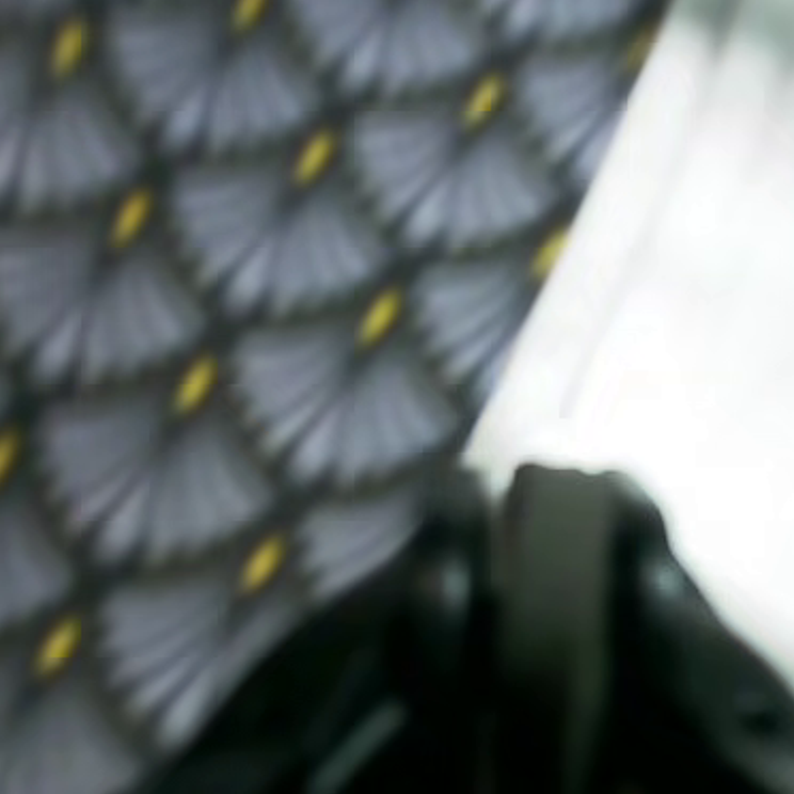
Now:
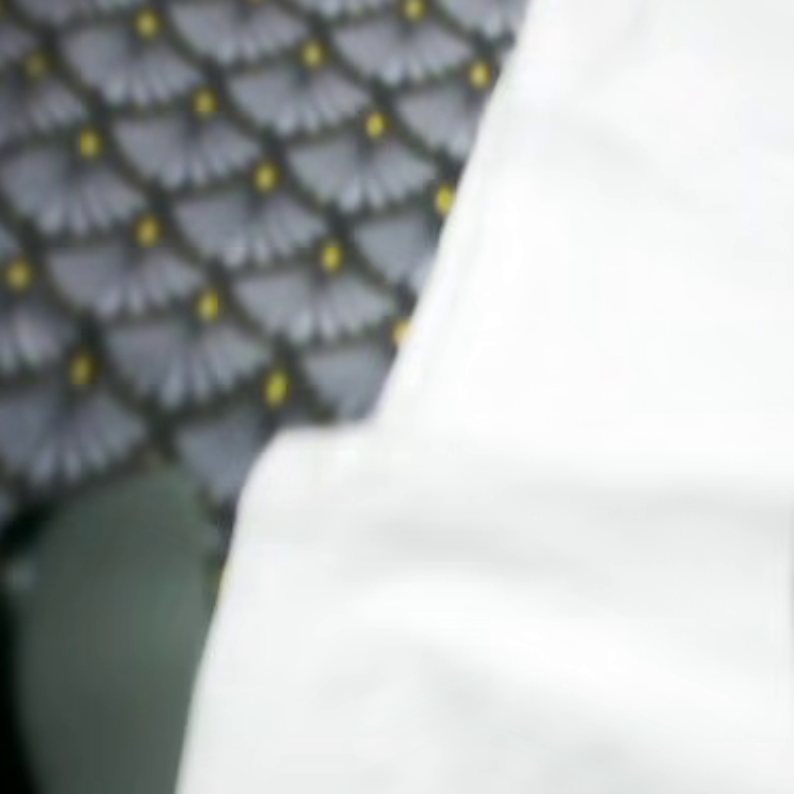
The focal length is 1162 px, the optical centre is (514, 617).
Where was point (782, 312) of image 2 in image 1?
out of view
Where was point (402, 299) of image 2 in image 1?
out of view
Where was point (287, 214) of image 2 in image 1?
out of view
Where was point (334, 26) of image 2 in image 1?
out of view
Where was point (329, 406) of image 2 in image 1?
out of view
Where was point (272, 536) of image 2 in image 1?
out of view
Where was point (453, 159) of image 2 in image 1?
out of view
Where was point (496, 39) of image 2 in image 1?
out of view
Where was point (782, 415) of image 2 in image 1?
out of view
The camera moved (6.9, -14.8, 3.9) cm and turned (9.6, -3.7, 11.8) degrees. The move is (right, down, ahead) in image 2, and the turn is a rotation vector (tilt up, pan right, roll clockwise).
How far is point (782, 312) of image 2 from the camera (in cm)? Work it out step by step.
Match in image 1: out of view, so can't triangulate
Depth by eye ≈ 23.4 cm
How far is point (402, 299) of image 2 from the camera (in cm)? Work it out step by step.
Match in image 1: out of view, so can't triangulate
Depth by eye ≈ 23.6 cm
